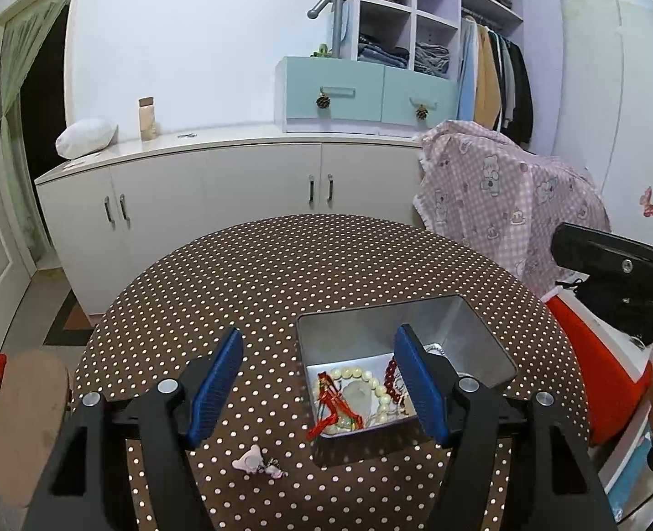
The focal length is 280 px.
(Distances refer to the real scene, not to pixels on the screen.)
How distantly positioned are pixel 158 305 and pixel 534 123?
5.344 ft

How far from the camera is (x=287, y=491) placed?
14.0cm

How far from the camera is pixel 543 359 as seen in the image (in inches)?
9.20

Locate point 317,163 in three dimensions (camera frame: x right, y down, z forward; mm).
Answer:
(-28, -347, 914)

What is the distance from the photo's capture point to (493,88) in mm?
886

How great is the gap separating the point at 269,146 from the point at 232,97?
1.674 feet

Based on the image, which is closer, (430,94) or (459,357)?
(459,357)

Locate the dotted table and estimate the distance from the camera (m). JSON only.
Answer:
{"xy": [271, 269], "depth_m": 0.349}

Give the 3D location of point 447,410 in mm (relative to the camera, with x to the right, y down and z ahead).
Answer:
(35, 41, 67)

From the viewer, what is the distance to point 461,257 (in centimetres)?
39.5

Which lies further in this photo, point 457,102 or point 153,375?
point 457,102

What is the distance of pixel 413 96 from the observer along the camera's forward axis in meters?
0.936

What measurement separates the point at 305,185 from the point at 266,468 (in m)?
0.897

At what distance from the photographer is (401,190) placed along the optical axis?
1054 millimetres

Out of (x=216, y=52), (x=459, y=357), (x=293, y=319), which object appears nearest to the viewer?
(x=459, y=357)

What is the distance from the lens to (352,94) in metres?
0.890

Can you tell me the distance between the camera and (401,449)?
168 mm

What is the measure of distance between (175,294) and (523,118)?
4.999 ft

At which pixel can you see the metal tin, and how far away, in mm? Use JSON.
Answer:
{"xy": [454, 337], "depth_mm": 229}
